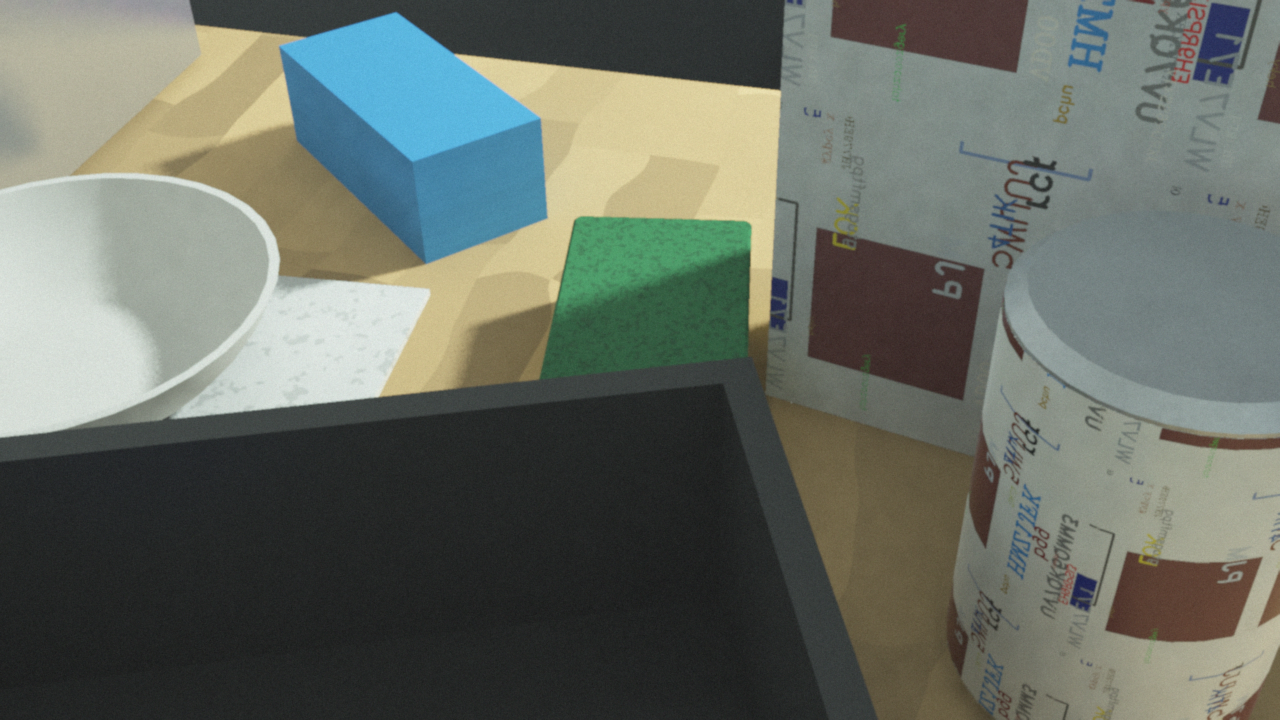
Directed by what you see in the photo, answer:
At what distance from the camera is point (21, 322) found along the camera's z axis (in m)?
0.456

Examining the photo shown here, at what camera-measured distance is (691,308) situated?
41.3 cm

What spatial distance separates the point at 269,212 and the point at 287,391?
11.3 centimetres

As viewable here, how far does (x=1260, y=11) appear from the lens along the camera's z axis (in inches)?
11.77

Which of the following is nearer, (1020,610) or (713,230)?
(1020,610)

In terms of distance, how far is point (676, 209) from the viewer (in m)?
0.516

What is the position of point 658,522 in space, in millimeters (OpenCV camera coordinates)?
(5, 40, 340)

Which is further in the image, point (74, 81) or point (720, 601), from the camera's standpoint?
point (74, 81)

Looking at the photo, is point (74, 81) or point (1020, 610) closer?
point (1020, 610)

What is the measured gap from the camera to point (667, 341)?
40.0cm

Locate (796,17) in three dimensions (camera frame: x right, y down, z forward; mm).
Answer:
(39, -86, 351)

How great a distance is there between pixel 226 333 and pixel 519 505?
0.499 feet

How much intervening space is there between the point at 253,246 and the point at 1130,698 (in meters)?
0.291

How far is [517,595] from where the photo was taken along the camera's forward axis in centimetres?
34.8

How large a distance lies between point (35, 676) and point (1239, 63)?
316 mm

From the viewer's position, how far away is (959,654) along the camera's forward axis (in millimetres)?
335

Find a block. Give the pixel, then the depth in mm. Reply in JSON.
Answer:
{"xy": [416, 135], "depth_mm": 478}

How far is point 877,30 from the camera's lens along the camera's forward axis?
34.3 cm
